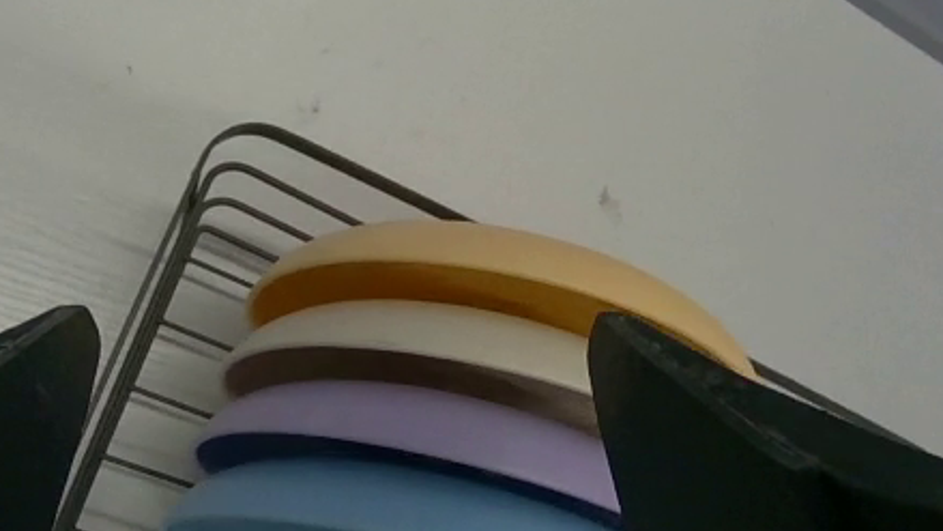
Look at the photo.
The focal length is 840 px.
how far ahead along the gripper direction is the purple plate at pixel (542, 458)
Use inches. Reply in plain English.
Around 0.5 in to go.
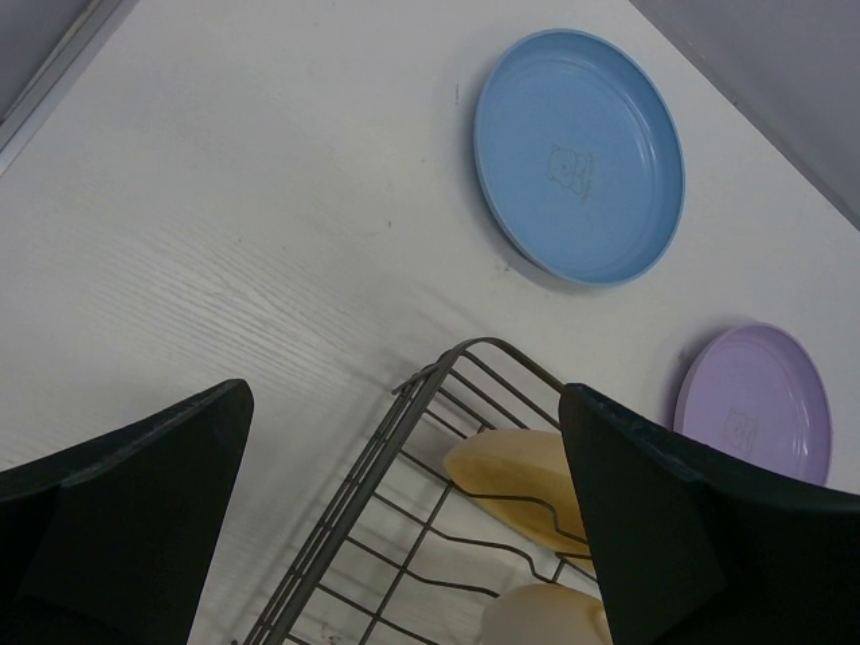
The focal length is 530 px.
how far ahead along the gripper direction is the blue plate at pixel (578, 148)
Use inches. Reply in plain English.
Around 11.8 in to go.
